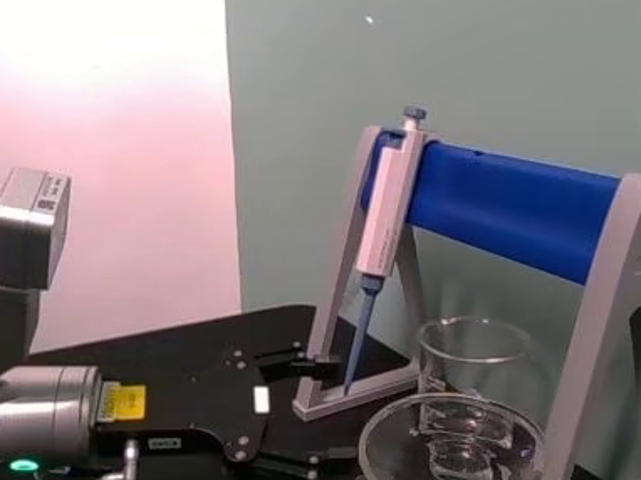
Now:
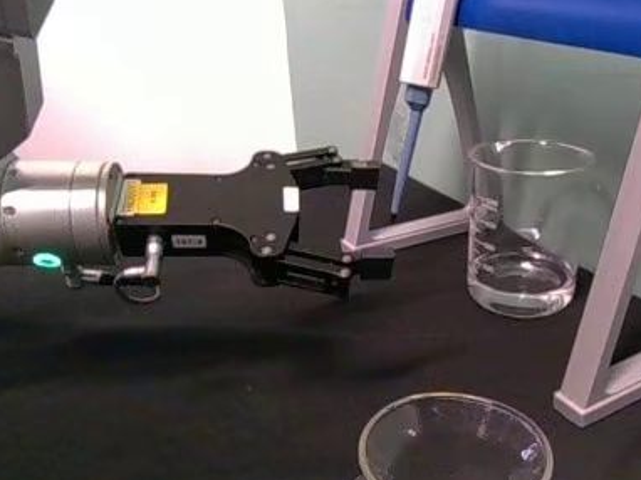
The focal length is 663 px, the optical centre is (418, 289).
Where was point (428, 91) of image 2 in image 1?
[382, 278]
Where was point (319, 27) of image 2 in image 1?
[269, 180]
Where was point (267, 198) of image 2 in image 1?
[240, 400]
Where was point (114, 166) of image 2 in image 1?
[96, 374]
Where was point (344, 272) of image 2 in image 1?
[312, 474]
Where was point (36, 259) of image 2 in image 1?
[13, 465]
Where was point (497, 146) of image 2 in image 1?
[442, 323]
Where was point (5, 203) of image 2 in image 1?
out of view
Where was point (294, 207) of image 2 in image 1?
[264, 407]
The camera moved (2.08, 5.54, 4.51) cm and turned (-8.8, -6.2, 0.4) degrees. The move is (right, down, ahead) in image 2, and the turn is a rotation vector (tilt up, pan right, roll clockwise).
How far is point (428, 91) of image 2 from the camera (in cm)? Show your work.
Same point in image 1: (382, 278)
Lens distortion: small
Without the rotation = (382, 278) rotated by (8.8, 6.2, -0.4) degrees = (454, 175)
Disparity in y = 175 - 91 = 84 px
Pixels from centre = 175 - 289 = -114 px
Depth = (focal length · move down - pixels from centre · move ahead) / disparity = (663 · 5.54 - (-114) · 4.51) / 84 = (3673.02 - (-514.14)) / 84 = 4187.16 / 84 = 49.8 cm
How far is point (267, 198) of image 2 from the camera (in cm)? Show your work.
Same point in image 1: (240, 400)
Lens distortion: small
Without the rotation = (240, 400) rotated by (8.8, 6.2, -0.4) degrees = (317, 297)
Disparity in y = 297 - 198 = 99 px
Pixels from centre = 297 - 289 = 8 px
Depth = (focal length · move down - pixels from centre · move ahead) / disparity = (663 · 5.54 - 8 · 4.51) / 99 = (3673.02 - 36.08) / 99 = 3636.94 / 99 = 36.7 cm
